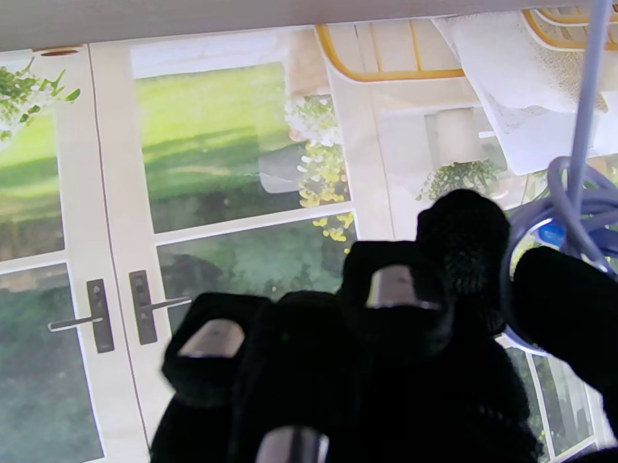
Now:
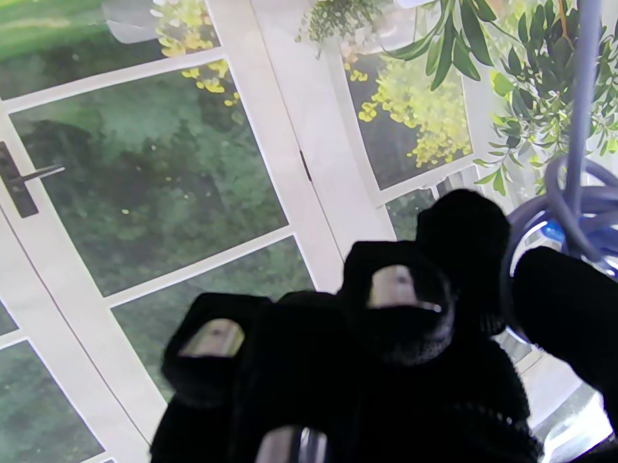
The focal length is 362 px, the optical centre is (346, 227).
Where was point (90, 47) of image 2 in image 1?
[241, 194]
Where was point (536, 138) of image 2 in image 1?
out of view
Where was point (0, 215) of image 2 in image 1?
[122, 339]
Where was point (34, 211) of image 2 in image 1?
[153, 339]
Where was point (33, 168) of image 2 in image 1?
[164, 298]
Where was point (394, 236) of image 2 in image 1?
hidden
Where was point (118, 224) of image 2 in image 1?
hidden
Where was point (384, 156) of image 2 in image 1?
hidden
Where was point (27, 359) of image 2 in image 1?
out of view
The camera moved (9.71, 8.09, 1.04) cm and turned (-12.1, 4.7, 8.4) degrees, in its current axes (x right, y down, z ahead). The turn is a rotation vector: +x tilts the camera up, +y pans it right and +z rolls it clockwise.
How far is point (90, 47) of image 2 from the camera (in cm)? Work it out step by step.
Match in image 1: (241, 194)
Lens distortion: small
Without the rotation = (241, 194) rotated by (12.1, -4.7, -8.4) degrees = (193, 132)
Disparity in x = 193 − 90 = 103 px
Pixels from centre = 193 − 346 = -153 px
Depth = (focal length × move right − pixels from centre × move ahead) / disparity = (362 × 9.71 − (-153) × 1.04) / 103 = (3515.02 − (-159.12)) / 103 = 3674.14 / 103 = 35.7 cm
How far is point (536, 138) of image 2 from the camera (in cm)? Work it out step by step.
Match in image 1: out of view, so can't triangulate
Depth by eye ≈ 59.3 cm
